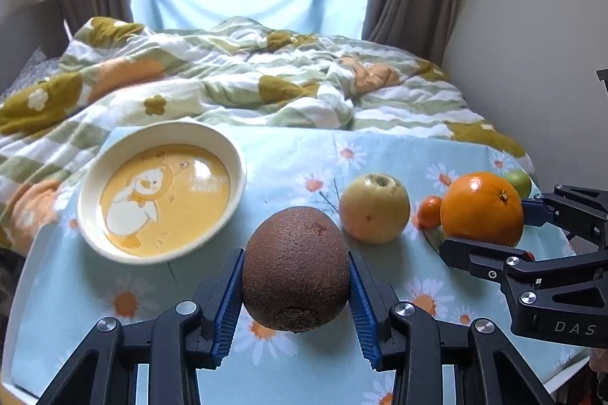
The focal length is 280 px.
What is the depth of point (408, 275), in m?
0.255
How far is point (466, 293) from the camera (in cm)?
24.1
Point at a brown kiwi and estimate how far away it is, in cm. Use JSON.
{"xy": [294, 279], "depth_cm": 9.5}
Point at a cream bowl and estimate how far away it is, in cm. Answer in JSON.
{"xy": [204, 137], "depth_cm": 32.9}
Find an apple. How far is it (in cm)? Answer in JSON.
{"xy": [374, 205], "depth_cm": 24.3}
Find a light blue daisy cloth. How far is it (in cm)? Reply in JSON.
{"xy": [289, 398], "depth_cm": 17.3}
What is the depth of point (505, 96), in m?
0.810
